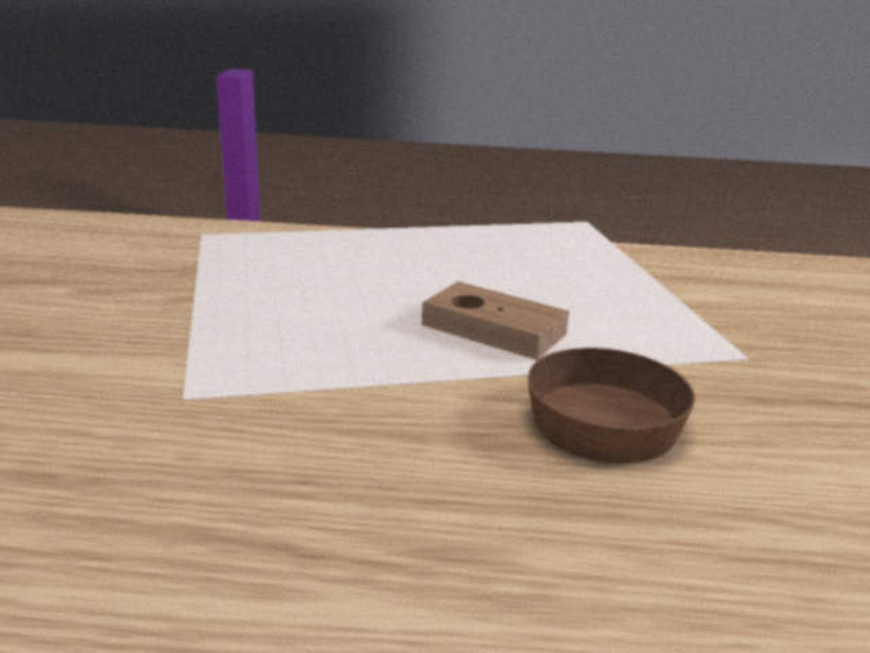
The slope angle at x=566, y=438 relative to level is 76°.
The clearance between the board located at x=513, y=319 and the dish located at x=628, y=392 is 29 mm.
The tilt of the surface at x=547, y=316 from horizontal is 1°.
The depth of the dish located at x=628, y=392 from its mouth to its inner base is 19 mm.
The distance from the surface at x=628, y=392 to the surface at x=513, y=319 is 79 mm.
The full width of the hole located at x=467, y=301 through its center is 20 mm.
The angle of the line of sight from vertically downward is 65°.
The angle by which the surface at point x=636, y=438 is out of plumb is 12°.
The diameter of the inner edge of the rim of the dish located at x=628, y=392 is 75 mm.
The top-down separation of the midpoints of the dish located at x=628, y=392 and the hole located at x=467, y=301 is 121 mm.
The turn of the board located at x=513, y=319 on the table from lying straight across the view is 32°.
